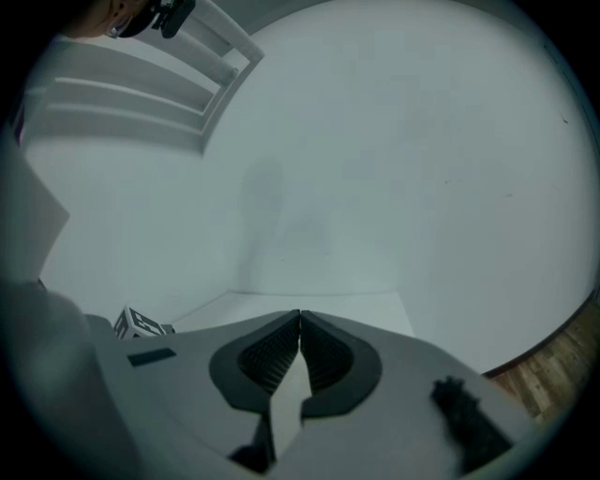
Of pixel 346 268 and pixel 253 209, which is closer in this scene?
pixel 346 268

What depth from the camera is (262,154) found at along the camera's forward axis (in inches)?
20.27

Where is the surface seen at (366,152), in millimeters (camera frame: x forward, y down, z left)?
(375, -270, -200)

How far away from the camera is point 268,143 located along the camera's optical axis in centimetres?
49.9

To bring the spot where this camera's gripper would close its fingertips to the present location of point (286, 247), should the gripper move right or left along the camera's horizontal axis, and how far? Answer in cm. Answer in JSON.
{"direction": "left", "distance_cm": 5.0}

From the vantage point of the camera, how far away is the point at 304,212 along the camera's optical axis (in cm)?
48.7

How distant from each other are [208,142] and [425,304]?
1.271 meters

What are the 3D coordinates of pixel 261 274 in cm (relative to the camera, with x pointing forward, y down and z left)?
(61.1, 15.6, 17.9)

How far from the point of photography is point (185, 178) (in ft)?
1.934

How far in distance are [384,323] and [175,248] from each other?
0.839 meters

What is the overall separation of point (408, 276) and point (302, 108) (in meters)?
0.698

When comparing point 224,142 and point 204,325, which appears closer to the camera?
point 204,325

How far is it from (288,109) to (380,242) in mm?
602

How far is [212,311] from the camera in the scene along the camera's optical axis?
1.697ft

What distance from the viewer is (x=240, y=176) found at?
57.7cm

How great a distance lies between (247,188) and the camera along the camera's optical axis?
22.41 inches

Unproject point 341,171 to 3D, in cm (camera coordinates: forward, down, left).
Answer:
(41.6, -21.7, -12.9)

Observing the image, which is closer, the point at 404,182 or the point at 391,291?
the point at 404,182

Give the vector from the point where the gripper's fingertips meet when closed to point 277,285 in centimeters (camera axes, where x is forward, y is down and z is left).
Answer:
(47.9, 14.4, 9.6)

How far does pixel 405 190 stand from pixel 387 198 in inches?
2.34

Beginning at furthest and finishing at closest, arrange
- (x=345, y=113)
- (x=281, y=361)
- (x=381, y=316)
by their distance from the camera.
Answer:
(x=345, y=113) > (x=381, y=316) > (x=281, y=361)

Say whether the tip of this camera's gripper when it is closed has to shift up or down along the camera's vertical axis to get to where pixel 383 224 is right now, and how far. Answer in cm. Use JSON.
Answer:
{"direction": "up", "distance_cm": 9.8}

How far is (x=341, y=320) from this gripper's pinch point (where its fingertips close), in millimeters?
40

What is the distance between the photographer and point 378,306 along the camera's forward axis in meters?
0.367

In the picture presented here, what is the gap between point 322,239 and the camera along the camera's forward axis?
1.563 ft

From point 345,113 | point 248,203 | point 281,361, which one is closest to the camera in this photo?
point 281,361

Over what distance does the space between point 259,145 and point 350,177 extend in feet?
1.305
